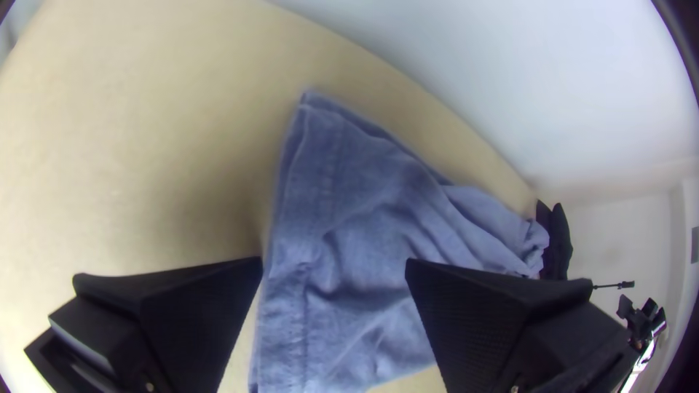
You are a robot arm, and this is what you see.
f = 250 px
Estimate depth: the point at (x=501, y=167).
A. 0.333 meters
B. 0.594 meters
A
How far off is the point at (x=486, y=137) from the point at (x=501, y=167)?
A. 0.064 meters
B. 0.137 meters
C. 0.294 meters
A
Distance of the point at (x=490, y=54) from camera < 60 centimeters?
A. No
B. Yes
B
